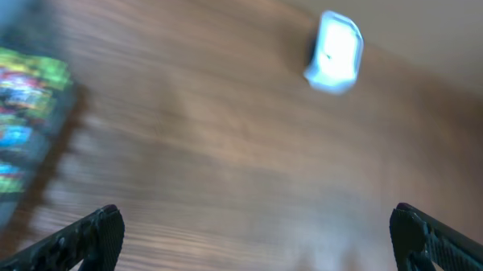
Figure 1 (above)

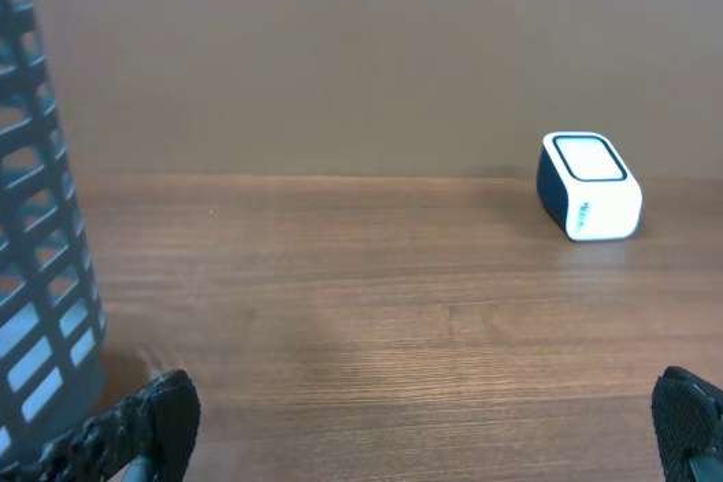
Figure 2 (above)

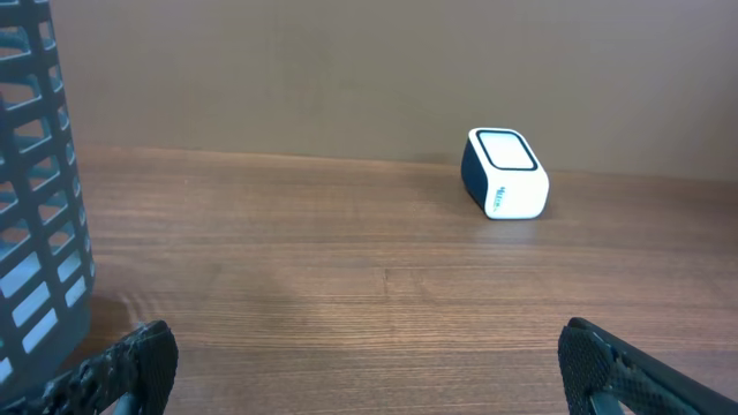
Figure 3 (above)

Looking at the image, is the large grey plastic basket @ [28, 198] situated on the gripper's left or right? left
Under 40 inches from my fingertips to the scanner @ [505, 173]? yes
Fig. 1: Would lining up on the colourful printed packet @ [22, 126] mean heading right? no
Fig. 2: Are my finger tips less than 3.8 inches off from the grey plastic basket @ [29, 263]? no
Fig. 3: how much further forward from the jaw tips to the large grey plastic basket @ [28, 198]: 4.3 inches
